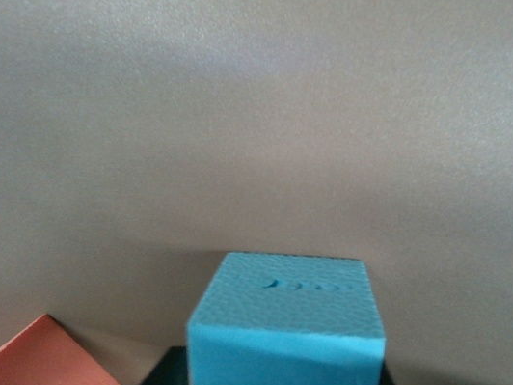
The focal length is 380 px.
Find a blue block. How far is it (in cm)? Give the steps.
Pixel: (288, 337)
Edges: (188, 357), (384, 357)
Span in the image = 384 − 188 = 196 px
Physical span ≈ 5.9 cm
Distance = focal length × physical span / span in the image = 380 × 5.9 / 196 = 11.4 cm
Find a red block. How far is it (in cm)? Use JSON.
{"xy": [40, 370], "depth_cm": 16.0}
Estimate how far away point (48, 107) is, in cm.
14.7
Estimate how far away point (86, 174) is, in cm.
15.5
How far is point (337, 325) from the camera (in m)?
0.114
